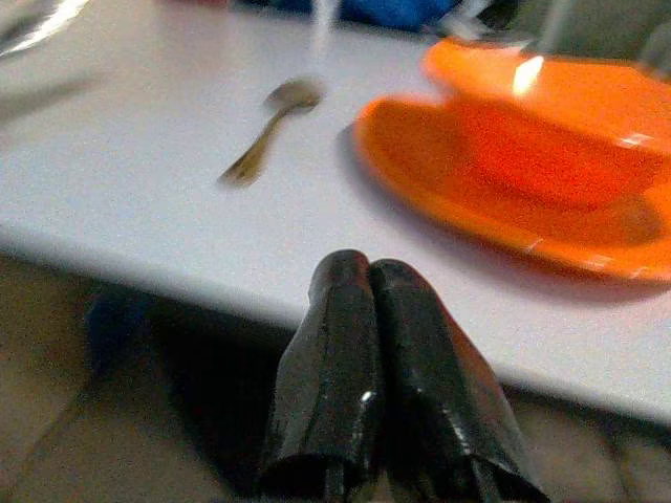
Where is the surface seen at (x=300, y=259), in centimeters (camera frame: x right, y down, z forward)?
(-1.5, 0.5, 18.6)

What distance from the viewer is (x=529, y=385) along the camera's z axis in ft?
0.474

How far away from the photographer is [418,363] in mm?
61

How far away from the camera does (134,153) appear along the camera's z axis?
251 millimetres

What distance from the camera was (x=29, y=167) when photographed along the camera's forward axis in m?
0.226

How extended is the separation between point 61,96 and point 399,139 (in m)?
0.254

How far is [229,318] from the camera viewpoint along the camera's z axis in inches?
6.28

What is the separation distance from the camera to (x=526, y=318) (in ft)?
0.559

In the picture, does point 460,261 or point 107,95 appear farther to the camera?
point 107,95

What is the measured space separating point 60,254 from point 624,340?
0.751 feet

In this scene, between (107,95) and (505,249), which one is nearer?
(505,249)

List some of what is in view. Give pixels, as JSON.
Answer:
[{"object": "plate", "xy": [493, 199]}]

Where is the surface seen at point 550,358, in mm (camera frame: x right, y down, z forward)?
(79, 41, 154)

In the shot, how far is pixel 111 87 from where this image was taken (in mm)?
345

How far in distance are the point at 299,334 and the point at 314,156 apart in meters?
0.217

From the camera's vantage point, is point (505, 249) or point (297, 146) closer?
point (505, 249)

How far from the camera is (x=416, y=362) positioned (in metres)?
0.061

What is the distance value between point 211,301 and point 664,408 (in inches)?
6.38
